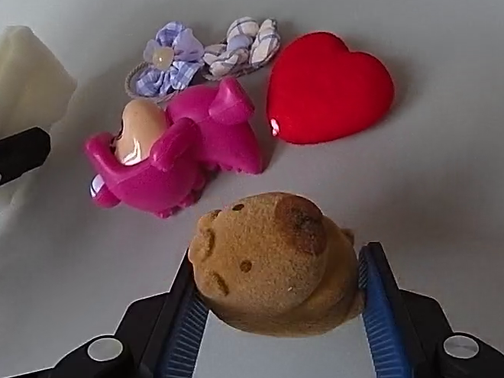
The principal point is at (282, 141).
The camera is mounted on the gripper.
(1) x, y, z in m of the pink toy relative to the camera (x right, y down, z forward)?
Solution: -0.039, 0.004, 0.149
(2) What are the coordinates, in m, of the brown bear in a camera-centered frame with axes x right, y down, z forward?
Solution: -0.002, 0.024, 0.090
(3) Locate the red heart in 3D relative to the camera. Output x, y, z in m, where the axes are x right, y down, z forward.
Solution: 0.016, -0.019, 0.163
